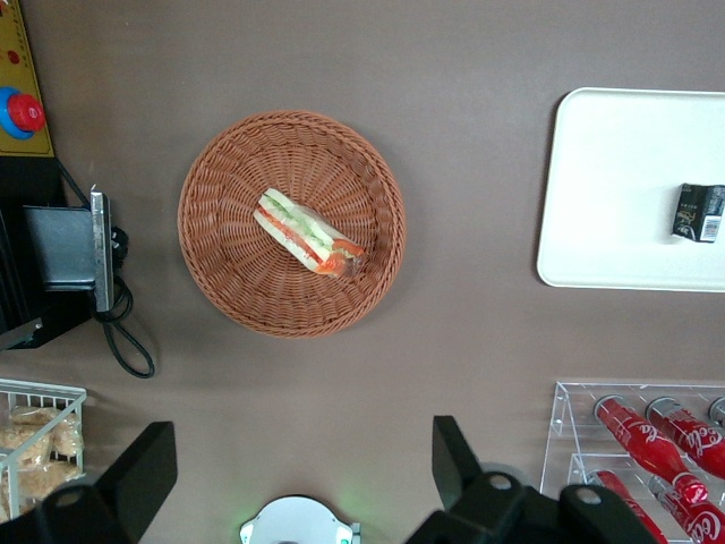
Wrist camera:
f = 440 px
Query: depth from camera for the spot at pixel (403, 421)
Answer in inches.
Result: Its depth is about 27.4 in.
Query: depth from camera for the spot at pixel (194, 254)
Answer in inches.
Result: Its depth is about 23.0 in.
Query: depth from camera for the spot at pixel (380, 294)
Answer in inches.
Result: Its depth is about 23.0 in.
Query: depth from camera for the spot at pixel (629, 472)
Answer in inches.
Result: Its depth is about 28.0 in.
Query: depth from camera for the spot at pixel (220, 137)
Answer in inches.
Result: Its depth is about 21.3 in.
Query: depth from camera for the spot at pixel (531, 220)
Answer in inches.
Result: Its depth is about 24.2 in.
